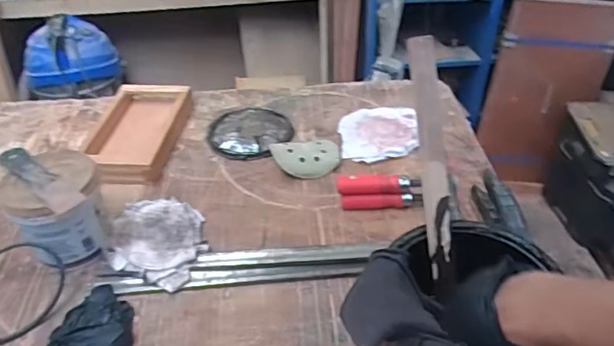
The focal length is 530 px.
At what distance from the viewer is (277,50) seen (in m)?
2.196

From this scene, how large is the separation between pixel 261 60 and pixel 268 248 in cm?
158.4

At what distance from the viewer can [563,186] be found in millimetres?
2033

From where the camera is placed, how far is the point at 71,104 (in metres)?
1.077

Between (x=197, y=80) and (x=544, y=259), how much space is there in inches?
88.77

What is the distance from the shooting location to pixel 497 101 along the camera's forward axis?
6.616 ft

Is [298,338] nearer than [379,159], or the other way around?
[298,338]

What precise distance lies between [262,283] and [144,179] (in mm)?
291

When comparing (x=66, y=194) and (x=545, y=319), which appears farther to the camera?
(x=66, y=194)

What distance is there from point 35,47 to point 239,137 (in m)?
1.225

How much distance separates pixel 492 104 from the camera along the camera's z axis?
6.638 feet

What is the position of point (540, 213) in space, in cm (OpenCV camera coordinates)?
(88.9, 15.5, 201.0)

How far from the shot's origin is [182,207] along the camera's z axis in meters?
0.812

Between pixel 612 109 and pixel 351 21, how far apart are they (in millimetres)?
1012

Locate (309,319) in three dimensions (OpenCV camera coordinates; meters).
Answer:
(0.004, 0.181, 0.655)

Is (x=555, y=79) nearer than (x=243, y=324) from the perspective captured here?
No

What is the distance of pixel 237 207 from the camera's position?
810 mm

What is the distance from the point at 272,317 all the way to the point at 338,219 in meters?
0.191

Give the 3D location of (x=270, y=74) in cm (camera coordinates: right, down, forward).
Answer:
(-15.4, -41.4, 222.9)

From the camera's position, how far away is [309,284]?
27.50 inches

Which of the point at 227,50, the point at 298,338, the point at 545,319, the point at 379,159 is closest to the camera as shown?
the point at 545,319

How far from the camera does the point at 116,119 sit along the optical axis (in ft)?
3.253

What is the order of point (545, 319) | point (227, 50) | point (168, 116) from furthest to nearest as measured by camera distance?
point (227, 50) > point (168, 116) > point (545, 319)
